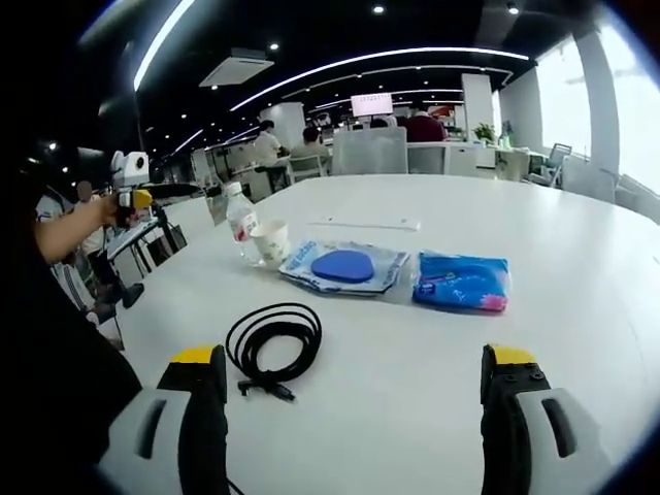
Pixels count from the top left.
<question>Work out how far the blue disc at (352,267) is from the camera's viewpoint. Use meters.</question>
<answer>0.365 m</answer>
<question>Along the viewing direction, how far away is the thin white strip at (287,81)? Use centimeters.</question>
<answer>356.5 cm</answer>
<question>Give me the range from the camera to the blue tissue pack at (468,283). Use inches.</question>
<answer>10.2 in</answer>
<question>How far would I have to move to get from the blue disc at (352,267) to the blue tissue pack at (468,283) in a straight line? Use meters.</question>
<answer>0.189 m</answer>
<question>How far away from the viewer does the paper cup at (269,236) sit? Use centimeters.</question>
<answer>37.3 cm</answer>
